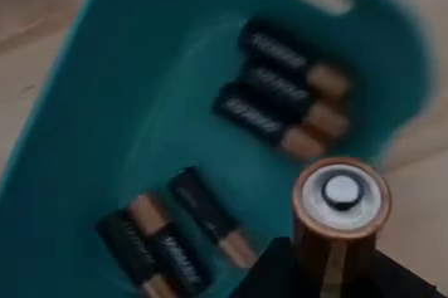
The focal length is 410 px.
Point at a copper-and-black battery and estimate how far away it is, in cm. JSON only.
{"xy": [342, 195], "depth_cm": 6.6}
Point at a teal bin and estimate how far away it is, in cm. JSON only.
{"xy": [123, 126], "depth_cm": 16.4}
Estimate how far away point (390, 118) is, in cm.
13.9
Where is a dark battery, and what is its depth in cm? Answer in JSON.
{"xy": [242, 106], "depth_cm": 16.3}
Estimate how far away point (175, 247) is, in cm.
16.9
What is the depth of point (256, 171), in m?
0.18
